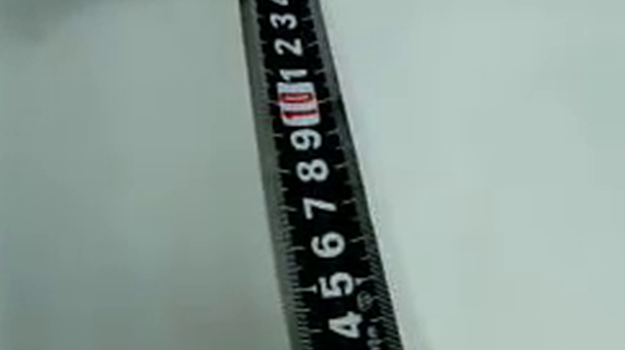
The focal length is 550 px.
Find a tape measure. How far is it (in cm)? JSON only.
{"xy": [338, 302], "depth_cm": 11.8}
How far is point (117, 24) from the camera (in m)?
0.171
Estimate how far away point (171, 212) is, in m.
0.148
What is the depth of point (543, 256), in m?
0.138
